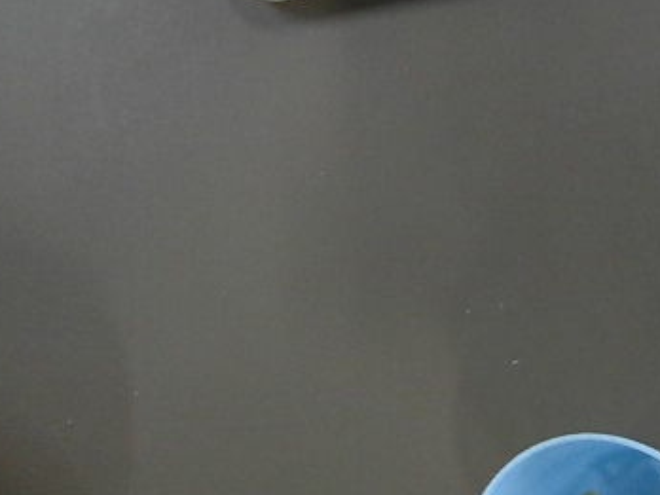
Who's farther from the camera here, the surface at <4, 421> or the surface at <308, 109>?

the surface at <4, 421>

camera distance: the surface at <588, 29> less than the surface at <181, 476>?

yep

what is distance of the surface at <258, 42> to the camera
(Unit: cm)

~41.4 cm

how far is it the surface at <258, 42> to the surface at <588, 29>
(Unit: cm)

~15.6 cm

